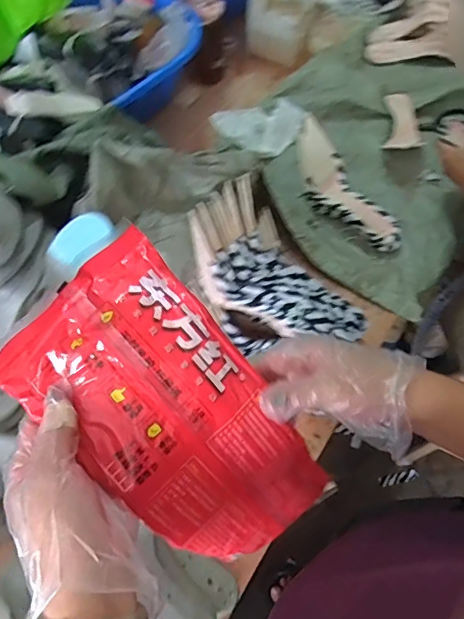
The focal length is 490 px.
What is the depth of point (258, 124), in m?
0.97
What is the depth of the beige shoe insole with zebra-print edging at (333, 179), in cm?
89.1
